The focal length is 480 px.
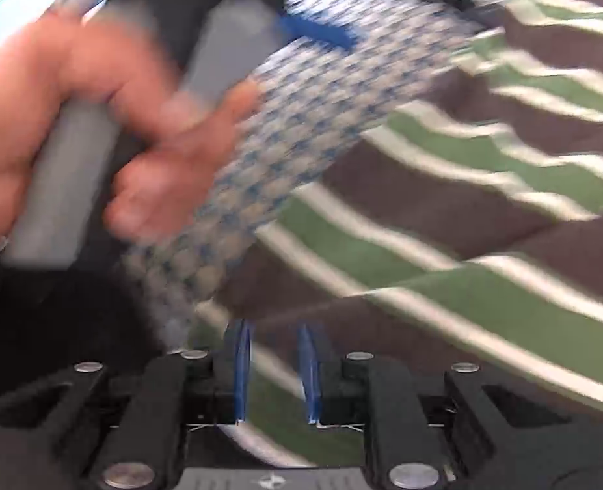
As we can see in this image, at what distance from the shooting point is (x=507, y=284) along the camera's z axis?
15.8 centimetres

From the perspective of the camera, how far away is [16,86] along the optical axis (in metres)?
0.111

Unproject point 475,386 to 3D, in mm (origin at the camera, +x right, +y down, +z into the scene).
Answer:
(31, 25, 80)

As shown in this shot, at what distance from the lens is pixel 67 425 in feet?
0.211

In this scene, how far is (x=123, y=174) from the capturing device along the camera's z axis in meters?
0.132

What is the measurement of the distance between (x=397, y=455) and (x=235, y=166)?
239mm

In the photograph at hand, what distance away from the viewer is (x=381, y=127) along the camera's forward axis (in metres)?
0.240

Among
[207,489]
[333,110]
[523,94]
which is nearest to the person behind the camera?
[207,489]

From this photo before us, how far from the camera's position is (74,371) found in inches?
3.16

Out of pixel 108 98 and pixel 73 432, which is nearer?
pixel 73 432

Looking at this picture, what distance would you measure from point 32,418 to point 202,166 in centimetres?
9.7

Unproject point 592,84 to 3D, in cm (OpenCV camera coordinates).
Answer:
(15.2, -8.0, 20.9)

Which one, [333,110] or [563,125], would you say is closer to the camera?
[563,125]

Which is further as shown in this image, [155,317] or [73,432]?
[155,317]

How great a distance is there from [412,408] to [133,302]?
0.705 ft

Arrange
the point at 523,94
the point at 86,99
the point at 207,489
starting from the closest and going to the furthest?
the point at 207,489, the point at 86,99, the point at 523,94

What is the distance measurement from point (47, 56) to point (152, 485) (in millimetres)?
112

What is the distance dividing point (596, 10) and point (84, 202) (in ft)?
0.976

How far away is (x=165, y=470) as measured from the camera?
0.059 meters

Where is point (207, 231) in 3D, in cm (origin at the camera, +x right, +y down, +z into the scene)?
(-5.0, -0.7, 25.5)

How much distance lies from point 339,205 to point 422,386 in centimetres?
13.9

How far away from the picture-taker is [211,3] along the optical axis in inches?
5.70

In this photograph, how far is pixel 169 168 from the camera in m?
0.138
